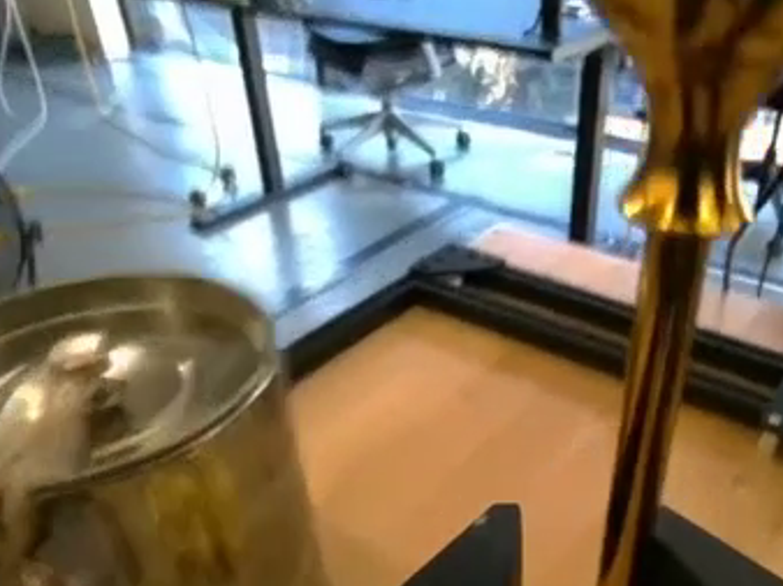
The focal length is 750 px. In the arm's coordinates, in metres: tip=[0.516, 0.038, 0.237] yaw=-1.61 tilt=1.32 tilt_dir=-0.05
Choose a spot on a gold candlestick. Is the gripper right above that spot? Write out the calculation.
Gold candlestick: at (716, 38)
Going straight down, the gripper lands: below the picture
Error right in the picture ≈ 0.004 m
Error up in the picture ≈ -0.014 m (as if seen from straight overhead; perspective puts the point's pixel above the landing spot)
Picture right, in the arm's axes = (cos(yaw), sin(yaw)) = (cos(-1.61), sin(-1.61)) = (-0.039, -0.999)
Picture up, in the arm's axes = (-sin(yaw), cos(yaw)) = (0.999, -0.039)
Move = error right × picture right + error up × picture up = 0.004 × (-0.039, -0.999) + (-0.014) × (0.999, -0.039) = (-0.014, -0.003) m
Target = tip + move = (0.516, 0.038) + (-0.014, -0.003) = (0.502, 0.035) m
Distance to move = √((-0.014)² + (-0.003)²) = 0.014 m
Lined up (within 0.02 m)? 0.014 < 0.02, so yes
